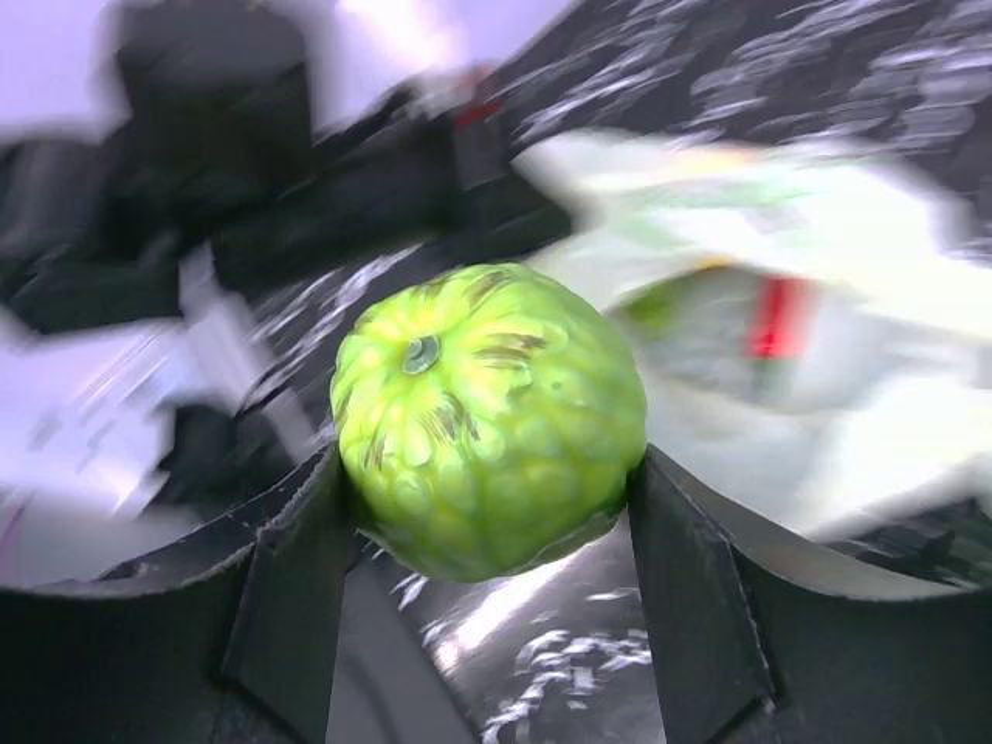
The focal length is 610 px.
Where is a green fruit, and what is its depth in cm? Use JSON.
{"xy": [490, 406], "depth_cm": 11.4}
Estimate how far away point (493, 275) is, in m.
0.140
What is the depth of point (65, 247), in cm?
21.6
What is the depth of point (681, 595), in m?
0.100
